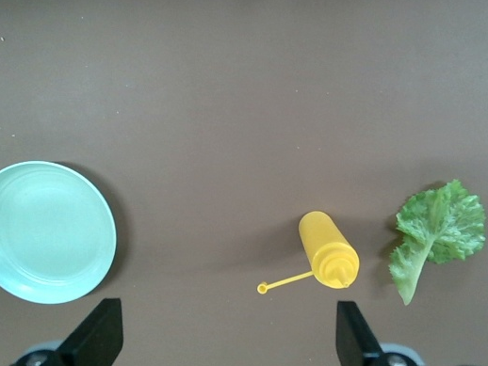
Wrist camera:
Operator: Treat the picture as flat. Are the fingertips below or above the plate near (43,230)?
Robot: below
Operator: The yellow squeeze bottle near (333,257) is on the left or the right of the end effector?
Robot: right
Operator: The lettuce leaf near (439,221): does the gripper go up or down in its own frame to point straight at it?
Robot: down
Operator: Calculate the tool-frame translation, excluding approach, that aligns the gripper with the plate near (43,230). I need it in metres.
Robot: 0.284 metres left, 0.056 metres down
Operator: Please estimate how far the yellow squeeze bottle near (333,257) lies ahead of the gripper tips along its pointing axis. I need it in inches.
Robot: about 7.6 inches
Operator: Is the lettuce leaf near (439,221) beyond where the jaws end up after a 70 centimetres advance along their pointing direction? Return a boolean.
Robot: false
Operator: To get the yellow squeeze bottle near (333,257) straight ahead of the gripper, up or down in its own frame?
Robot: down
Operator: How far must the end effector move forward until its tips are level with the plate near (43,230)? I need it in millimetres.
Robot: about 342 millimetres
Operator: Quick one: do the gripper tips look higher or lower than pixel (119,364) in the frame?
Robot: higher
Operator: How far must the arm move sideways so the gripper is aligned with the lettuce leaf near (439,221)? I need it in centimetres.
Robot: 25.6 centimetres right
